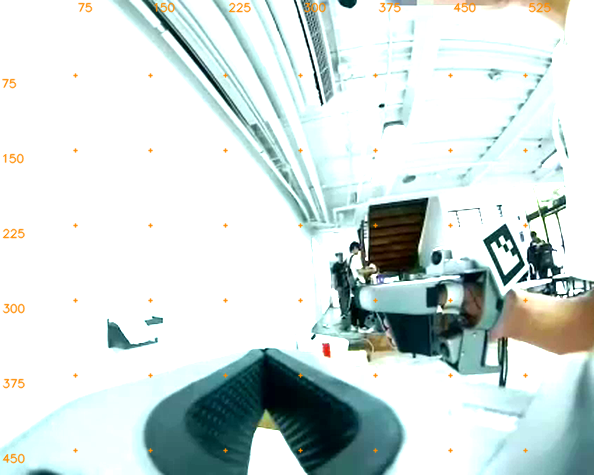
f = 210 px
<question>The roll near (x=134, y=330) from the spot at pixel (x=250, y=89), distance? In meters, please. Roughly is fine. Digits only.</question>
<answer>1.63</answer>
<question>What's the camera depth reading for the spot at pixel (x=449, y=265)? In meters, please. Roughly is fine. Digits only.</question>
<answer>0.23</answer>
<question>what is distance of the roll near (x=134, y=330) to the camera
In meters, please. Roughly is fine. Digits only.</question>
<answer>0.48</answer>
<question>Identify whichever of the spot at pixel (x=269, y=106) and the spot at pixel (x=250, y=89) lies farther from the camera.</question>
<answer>spot at pixel (x=269, y=106)</answer>
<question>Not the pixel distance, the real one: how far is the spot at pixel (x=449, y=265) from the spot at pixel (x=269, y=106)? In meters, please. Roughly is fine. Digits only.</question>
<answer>1.76</answer>
